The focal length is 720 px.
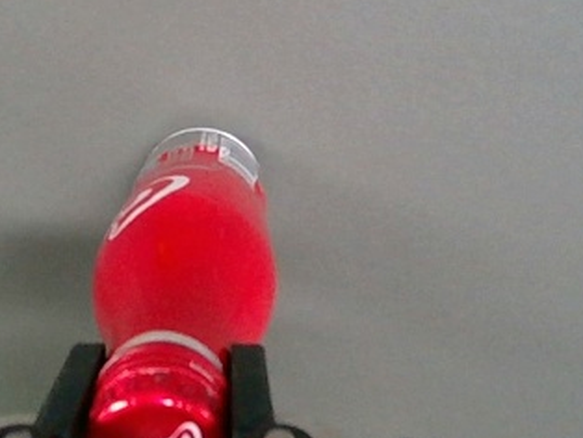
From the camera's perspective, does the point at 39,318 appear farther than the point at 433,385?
No

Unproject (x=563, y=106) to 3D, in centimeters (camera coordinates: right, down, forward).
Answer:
(12.0, -5.1, 33.1)

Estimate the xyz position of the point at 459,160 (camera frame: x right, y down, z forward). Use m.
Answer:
(0.074, -0.027, 0.331)

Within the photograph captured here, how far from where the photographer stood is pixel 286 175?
0.322 meters

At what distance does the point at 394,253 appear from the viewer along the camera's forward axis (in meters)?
0.341

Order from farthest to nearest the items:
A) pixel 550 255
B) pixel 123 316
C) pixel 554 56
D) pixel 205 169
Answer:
1. pixel 550 255
2. pixel 554 56
3. pixel 205 169
4. pixel 123 316

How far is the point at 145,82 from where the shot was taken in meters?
0.300

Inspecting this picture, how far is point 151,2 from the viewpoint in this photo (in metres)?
0.290

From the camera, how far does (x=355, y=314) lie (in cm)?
34.7

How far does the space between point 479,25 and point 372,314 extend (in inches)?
5.51

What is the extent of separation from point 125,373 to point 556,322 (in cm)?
27.9

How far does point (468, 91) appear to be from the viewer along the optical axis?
1.057 ft

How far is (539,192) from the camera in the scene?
342 mm

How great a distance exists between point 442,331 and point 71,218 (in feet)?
0.595

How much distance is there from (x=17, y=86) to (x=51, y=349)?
12.4 centimetres

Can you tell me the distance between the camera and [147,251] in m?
0.177

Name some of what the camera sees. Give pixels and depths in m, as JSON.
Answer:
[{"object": "bottle", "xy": [181, 251], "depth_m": 0.176}]

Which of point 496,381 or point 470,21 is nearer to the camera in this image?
point 470,21
